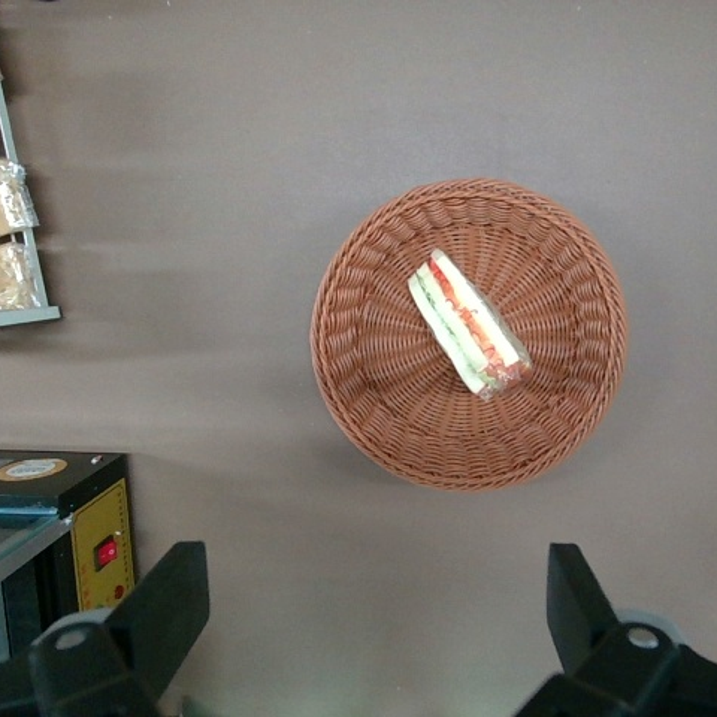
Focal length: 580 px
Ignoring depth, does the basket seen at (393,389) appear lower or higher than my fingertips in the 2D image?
Higher.
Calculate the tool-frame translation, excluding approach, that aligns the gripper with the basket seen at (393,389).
1.8 centimeters left / 4.2 centimeters down.
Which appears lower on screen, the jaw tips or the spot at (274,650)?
The spot at (274,650).
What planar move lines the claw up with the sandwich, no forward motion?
6.6 centimeters right / 0.8 centimeters up.
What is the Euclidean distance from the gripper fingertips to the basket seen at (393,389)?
43.1 centimeters.
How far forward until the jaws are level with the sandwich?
31.2 centimeters.
